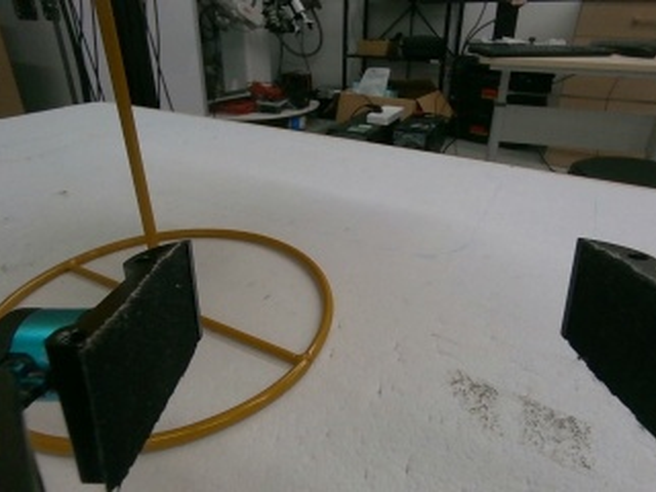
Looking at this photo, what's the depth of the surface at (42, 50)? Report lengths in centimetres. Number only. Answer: 171
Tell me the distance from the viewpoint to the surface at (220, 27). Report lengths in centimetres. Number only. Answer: 241
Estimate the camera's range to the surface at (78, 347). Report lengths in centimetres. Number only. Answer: 6
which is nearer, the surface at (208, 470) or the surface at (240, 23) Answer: surface at (208, 470)
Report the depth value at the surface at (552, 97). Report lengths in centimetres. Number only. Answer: 222
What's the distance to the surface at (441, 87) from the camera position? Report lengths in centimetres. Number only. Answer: 275
